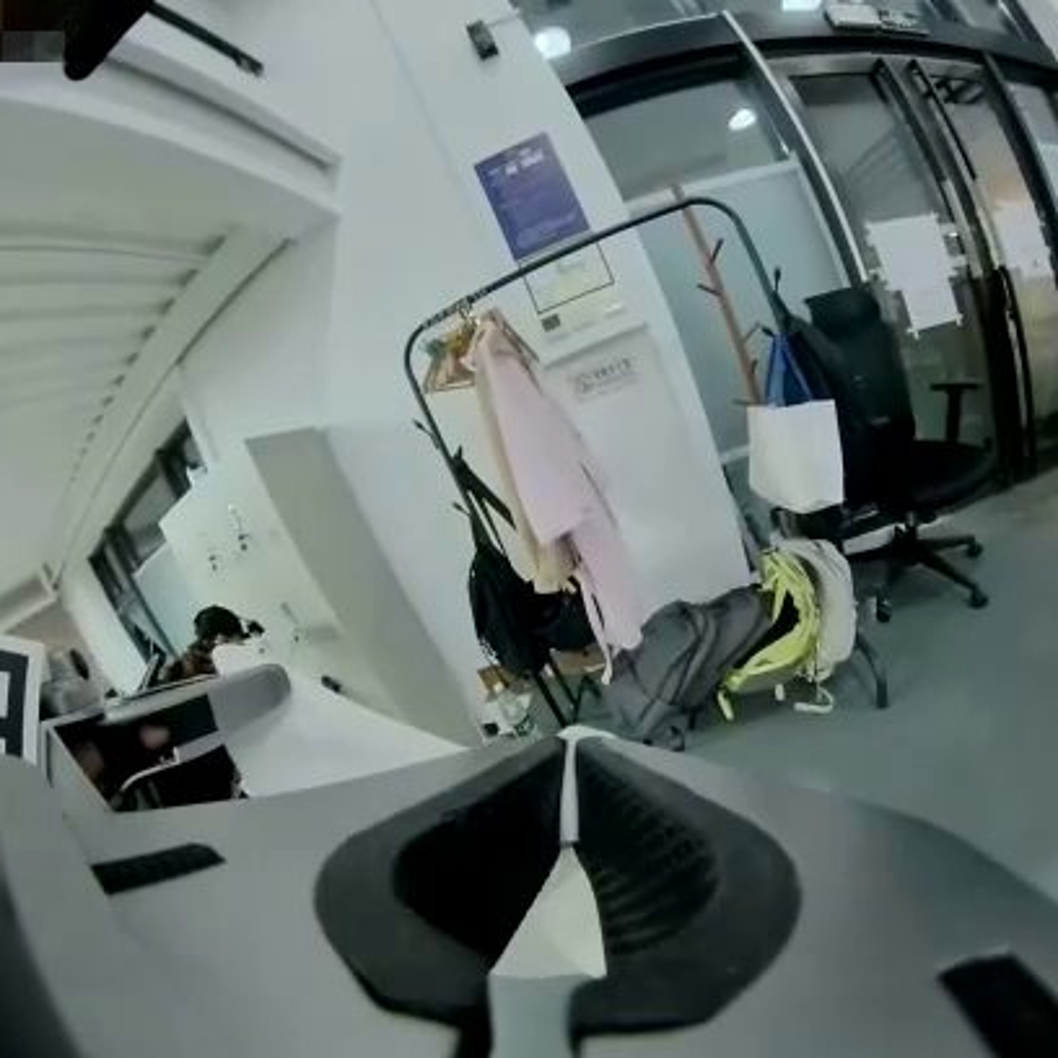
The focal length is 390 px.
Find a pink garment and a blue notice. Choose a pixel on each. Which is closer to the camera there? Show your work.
Pink garment: at (556, 478), depth ~ 92.3 cm
Blue notice: at (535, 200), depth ~ 115.4 cm
Depths: 92.3 < 115.4
Closer to the camera: pink garment
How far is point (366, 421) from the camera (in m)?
1.558
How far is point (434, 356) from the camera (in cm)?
96.2
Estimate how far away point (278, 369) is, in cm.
150.9
